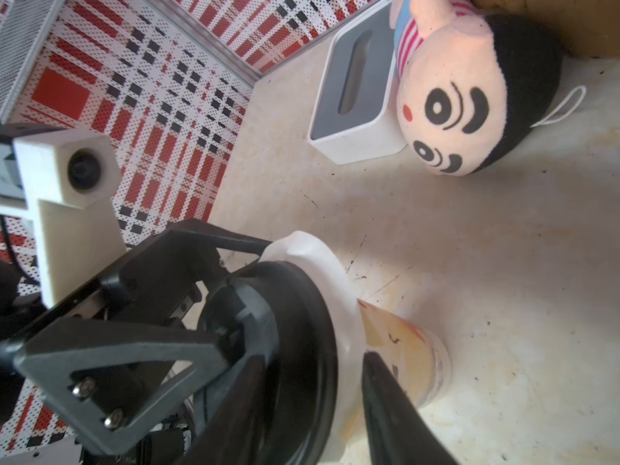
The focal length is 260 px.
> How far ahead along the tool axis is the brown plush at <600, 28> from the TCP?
Still 15.0 centimeters.
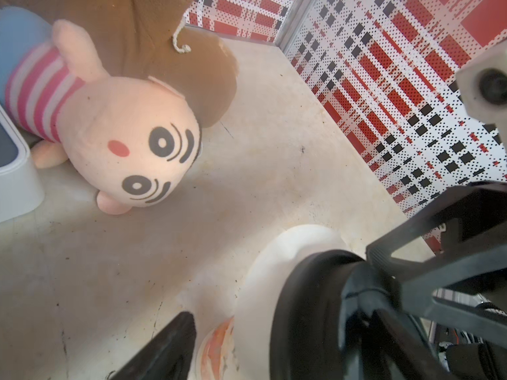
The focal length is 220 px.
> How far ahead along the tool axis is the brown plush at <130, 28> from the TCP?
Still 20.2 centimeters.
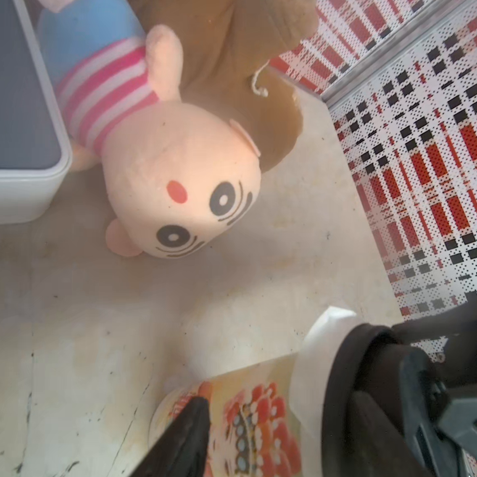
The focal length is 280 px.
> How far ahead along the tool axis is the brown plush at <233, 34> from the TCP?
Still 21.7 centimeters.
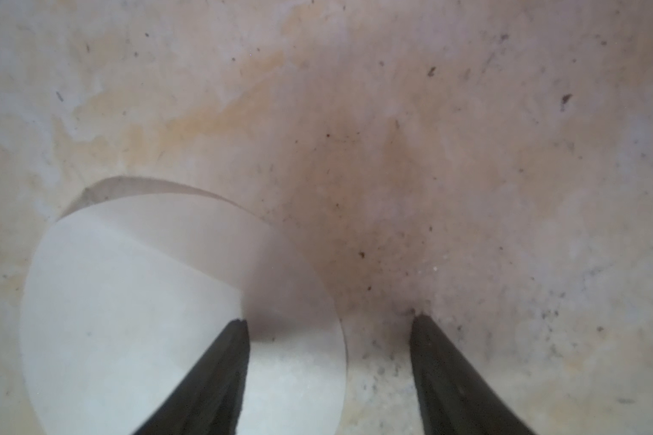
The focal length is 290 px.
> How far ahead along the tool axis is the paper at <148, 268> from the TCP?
Still 1.6 centimeters.
